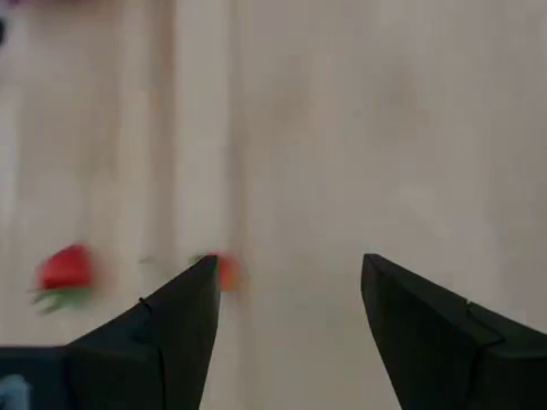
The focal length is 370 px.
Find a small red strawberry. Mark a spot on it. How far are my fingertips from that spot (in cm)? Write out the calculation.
Where the fingertips would meet: at (290, 269), depth ≈ 10.9 cm
Small red strawberry: at (64, 272), depth ≈ 25.5 cm
Forward = object depth - fingertip depth = 25.5 - 10.9 = 14.6 cm
Right of the fingertips ≈ -14.3 cm
Down from the fingertips ≈ 2.7 cm
Total distance = √(forward² + right² + down²) = √(14.6² + (-14.3)² + 2.7²) = 20.6 cm
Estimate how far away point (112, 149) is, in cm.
27.7
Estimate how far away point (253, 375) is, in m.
0.223
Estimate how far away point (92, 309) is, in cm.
25.8
